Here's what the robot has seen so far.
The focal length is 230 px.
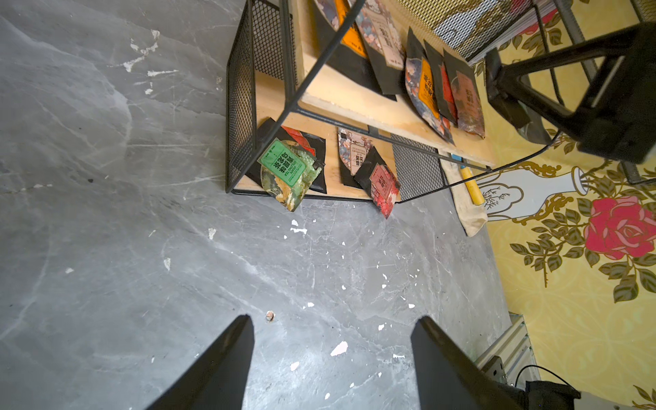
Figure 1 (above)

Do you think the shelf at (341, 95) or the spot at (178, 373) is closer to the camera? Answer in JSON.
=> {"value": "shelf at (341, 95)"}
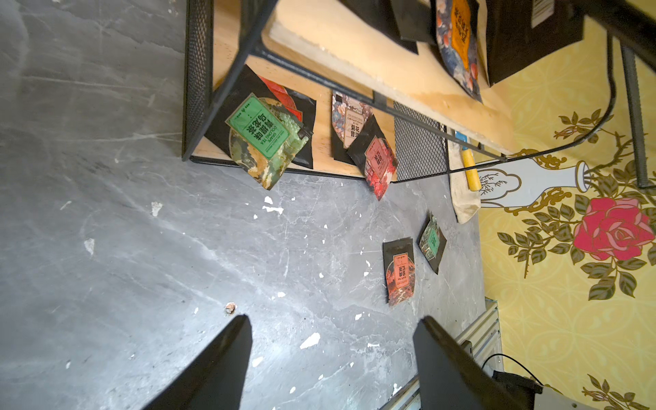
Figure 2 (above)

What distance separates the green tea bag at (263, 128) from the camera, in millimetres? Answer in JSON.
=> {"value_mm": 217}
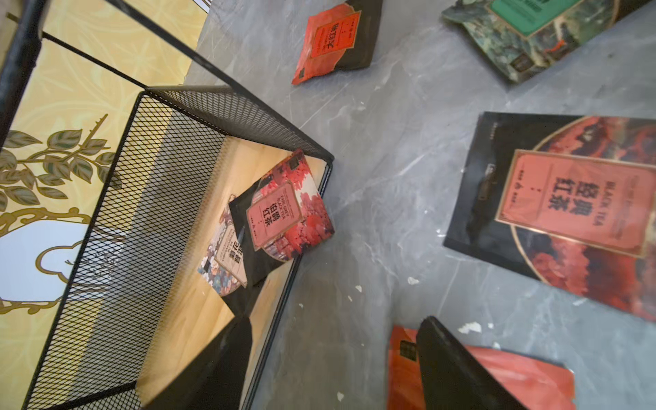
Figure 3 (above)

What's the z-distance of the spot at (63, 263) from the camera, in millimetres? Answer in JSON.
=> {"value_mm": 364}
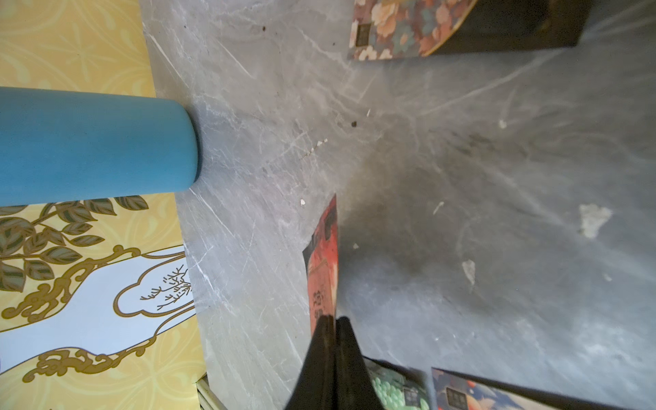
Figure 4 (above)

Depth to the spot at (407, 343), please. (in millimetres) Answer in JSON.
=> {"value_mm": 127}
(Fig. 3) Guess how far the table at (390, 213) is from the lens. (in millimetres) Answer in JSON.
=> {"value_mm": 158}
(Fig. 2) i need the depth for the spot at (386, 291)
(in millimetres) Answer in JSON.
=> {"value_mm": 354}
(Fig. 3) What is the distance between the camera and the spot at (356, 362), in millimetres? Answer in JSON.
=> {"value_mm": 148}
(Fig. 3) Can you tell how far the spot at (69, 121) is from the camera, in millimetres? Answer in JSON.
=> {"value_mm": 348}
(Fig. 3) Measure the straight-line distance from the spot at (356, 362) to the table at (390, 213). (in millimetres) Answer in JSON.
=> {"value_mm": 94}
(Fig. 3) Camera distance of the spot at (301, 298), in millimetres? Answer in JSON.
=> {"value_mm": 181}
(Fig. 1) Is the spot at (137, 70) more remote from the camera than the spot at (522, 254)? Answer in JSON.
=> {"value": false}
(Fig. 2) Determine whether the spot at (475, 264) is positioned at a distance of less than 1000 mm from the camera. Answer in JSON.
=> {"value": true}
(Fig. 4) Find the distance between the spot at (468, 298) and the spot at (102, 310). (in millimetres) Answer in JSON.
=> {"value_mm": 460}
